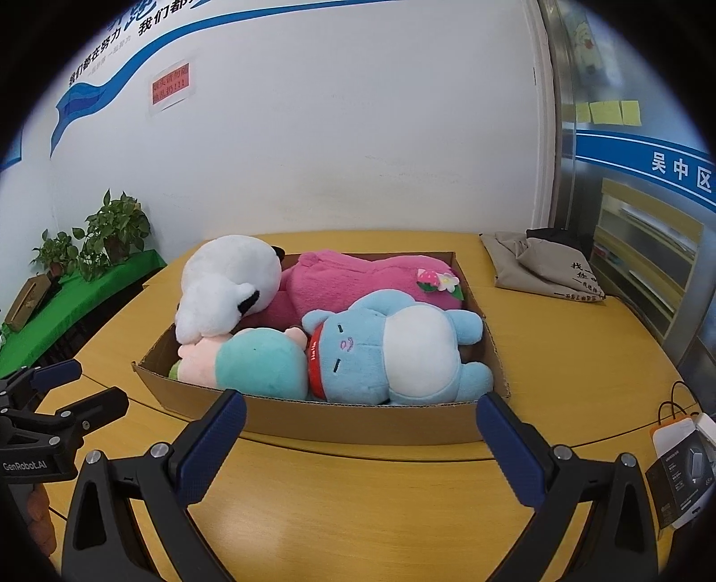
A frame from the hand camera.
Roughly how far is the red collar at (316, 364) from the white plush at (224, 284) in the actual scene? No need to be exact. Answer in a sentence.
A string stretched from the red collar at (316, 364) to the white plush at (224, 284) would measure 16 cm.
Could you estimate how far the grey cloth bag at (537, 268) is from the camera? No need to be exact. Answer in a sentence.
The camera sees the grey cloth bag at (537, 268) at a depth of 55 cm.
what is distance of the pink plush at (358, 279) to the camera
No need to be exact. Answer in a sentence.
Seen from the camera, the pink plush at (358, 279) lies at a depth of 40 cm.
At what distance from the camera does the shallow cardboard box at (358, 421) appear? No need to be exact. Answer in a sentence.
The estimated depth of the shallow cardboard box at (358, 421) from the camera is 25 cm.
What depth would a depth sensor at the camera report for the red collar at (316, 364)? No need to be exact. Answer in a sentence.
The depth of the red collar at (316, 364) is 29 cm.
